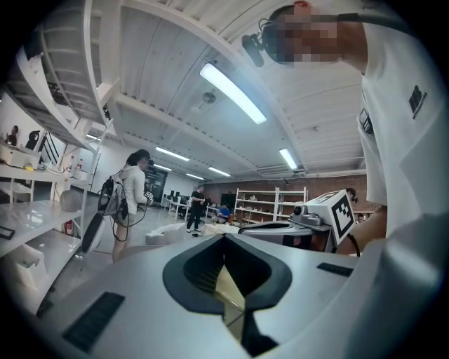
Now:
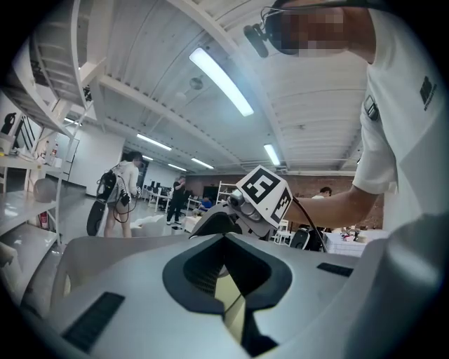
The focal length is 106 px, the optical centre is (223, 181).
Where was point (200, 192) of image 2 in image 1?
[218, 200]
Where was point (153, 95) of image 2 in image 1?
[168, 110]
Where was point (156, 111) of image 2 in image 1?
[173, 125]
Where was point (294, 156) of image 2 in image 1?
[310, 158]
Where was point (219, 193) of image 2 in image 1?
[237, 200]
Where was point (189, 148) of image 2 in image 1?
[206, 158]
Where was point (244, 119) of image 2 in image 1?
[258, 127]
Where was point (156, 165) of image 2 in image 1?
[175, 175]
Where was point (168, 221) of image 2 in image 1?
[188, 228]
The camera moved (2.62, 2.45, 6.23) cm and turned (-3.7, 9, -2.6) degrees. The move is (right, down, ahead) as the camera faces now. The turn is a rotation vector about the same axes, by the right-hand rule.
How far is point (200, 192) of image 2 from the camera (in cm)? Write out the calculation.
In image 1: (218, 200)
Lens distortion: small
Without the rotation = (218, 200) rotated by (3.7, -9, 2.6) degrees = (200, 193)
Shift in y = 193 - 192 = 1 px, too small to triangulate
Depth: about 590.6 cm
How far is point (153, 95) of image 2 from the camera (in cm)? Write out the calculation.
In image 1: (168, 110)
Lens distortion: too large to triangulate
Depth: about 172.1 cm
